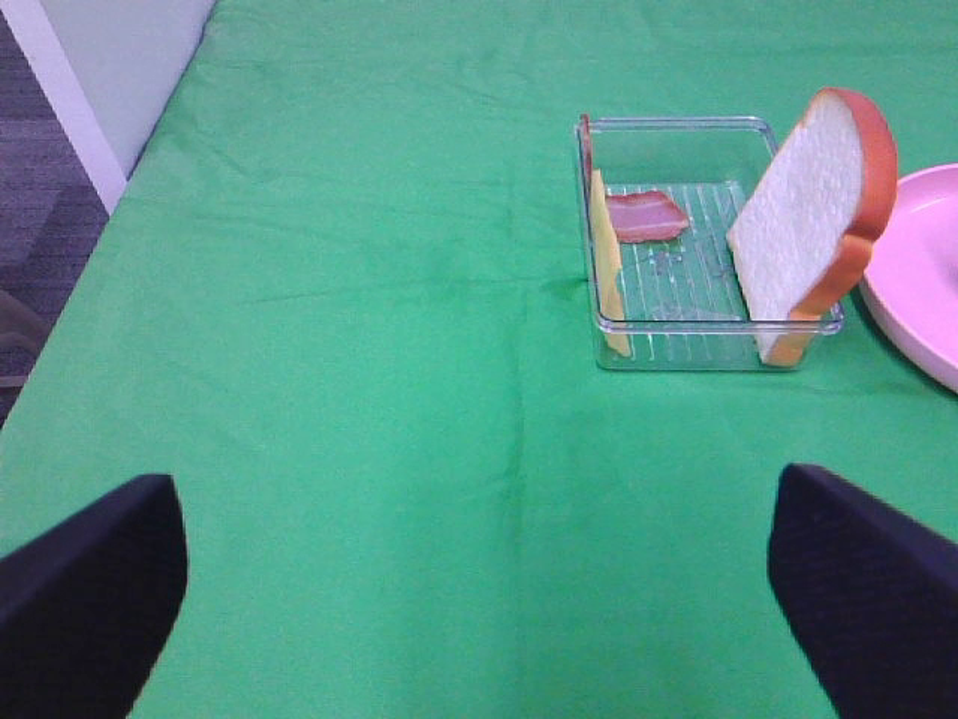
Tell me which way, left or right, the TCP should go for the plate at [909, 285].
right
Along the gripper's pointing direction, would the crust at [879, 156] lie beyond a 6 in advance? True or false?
True
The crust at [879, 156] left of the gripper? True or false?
False
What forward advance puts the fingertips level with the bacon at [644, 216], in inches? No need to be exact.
16
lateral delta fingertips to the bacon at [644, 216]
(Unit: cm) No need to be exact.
right: 12
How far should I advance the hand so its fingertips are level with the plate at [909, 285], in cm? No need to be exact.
34
